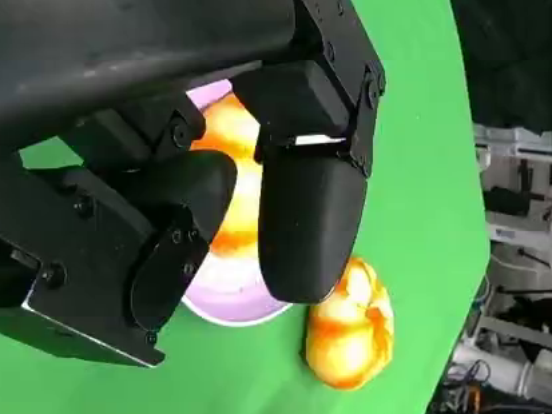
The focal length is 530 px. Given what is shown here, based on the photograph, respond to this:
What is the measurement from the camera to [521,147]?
1065 mm

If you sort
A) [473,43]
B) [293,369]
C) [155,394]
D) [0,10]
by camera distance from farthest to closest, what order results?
[473,43]
[293,369]
[155,394]
[0,10]

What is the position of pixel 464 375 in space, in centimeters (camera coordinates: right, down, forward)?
(112.3, 101.2, 310.2)

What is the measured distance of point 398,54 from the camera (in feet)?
1.572

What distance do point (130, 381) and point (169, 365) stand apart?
0.088 feet

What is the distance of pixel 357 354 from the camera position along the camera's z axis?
0.417 m

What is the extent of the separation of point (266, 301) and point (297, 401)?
12.2cm

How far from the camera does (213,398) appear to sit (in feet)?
1.139

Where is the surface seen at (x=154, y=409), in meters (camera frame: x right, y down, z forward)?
(-0.069, 0.116, 0.308)

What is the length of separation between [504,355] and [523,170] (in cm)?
140.7

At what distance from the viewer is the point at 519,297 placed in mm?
3698

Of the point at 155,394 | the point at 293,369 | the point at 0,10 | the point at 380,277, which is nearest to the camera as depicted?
the point at 0,10

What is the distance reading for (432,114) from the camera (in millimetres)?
560

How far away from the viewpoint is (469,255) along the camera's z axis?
73.9cm

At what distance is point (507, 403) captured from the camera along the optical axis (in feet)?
9.667

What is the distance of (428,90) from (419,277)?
0.212m

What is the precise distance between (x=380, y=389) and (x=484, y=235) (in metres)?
0.347

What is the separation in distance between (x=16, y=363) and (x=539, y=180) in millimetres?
4037

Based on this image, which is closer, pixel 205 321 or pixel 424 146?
pixel 205 321

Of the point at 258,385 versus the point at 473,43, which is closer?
the point at 258,385

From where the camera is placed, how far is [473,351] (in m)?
3.117

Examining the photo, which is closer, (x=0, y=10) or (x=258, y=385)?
(x=0, y=10)

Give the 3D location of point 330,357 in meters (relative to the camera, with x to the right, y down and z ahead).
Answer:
(0.043, 0.117, 0.409)
